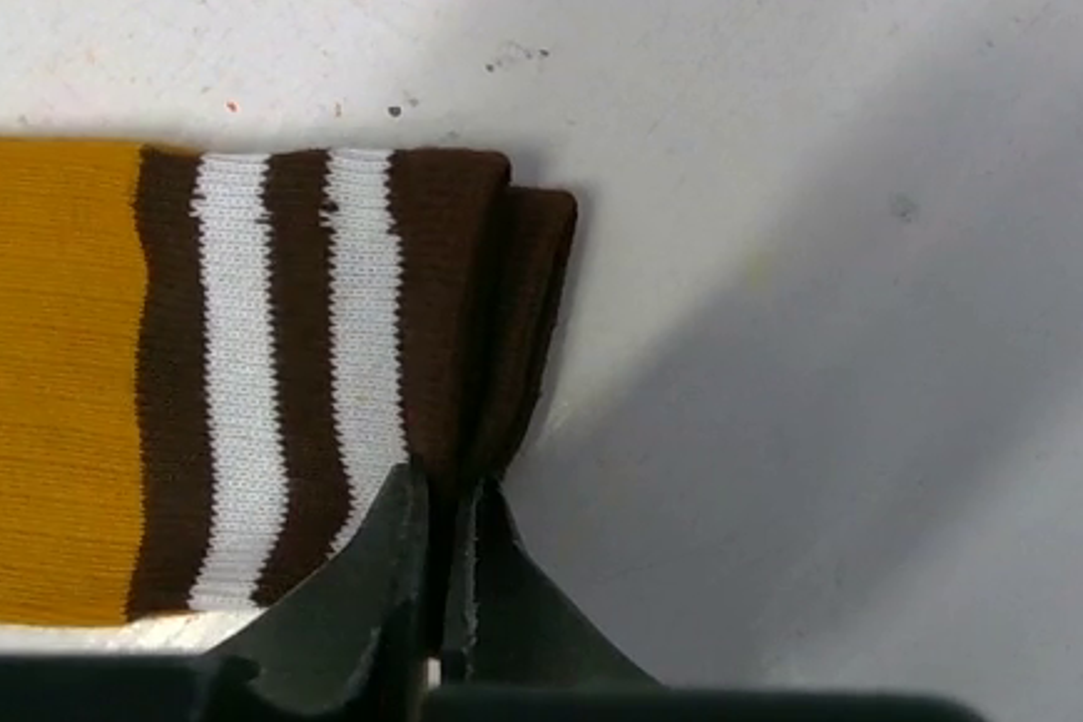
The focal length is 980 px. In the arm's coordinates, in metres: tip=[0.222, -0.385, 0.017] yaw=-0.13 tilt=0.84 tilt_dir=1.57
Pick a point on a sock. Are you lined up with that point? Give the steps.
Sock: pixel (75, 384)
Going straight down, the gripper lands at: (461, 483)
Offset right in the image ~ -0.065 m
Offset up in the image ~ 0.015 m
Image right, in the arm's axes = (cos(yaw), sin(yaw)) = (cos(-0.13), sin(-0.13)) = (0.992, -0.130)
Image up, in the arm's axes = (-sin(yaw), cos(yaw)) = (0.130, 0.992)
Move = offset right * image right + offset up * image up = -0.065 * (0.992, -0.130) + 0.015 * (0.130, 0.992) = (-0.063, 0.023) m
New position = tip + move = (0.222, -0.385) + (-0.063, 0.023) = (0.159, -0.362) m
Length of the move = sqrt((-0.063)**2 + 0.023**2) = 0.067 m
Lined up (within 0.02 m)? 0.067 >= 0.02, so no
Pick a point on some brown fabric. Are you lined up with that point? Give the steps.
Brown fabric: pixel (175, 414)
Going straight down, the gripper lands at: (461, 483)
Offset right in the image ~ -0.048 m
Offset up in the image ~ 0.010 m
Image right, in the arm's axes = (cos(yaw), sin(yaw)) = (cos(-0.13), sin(-0.13)) = (0.992, -0.130)
Image up, in the arm's axes = (-sin(yaw), cos(yaw)) = (0.130, 0.992)
Move = offset right * image right + offset up * image up = -0.048 * (0.992, -0.130) + 0.010 * (0.130, 0.992) = (-0.046, 0.016) m
New position = tip + move = (0.222, -0.385) + (-0.046, 0.016) = (0.176, -0.369) m
Length of the move = sqrt((-0.046)**2 + 0.016**2) = 0.049 m
Lined up (within 0.02 m)? 0.049 >= 0.02, so no
